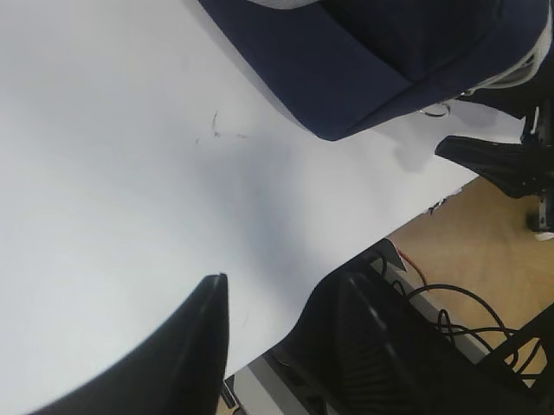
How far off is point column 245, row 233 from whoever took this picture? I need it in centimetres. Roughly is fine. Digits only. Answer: 35
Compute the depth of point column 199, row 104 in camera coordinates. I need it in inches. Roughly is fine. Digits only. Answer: 13
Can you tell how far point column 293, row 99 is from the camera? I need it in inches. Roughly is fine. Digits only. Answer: 13
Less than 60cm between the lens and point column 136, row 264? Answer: yes
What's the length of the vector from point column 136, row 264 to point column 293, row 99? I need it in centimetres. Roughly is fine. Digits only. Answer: 18
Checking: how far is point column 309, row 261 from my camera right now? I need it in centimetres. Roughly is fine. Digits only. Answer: 37
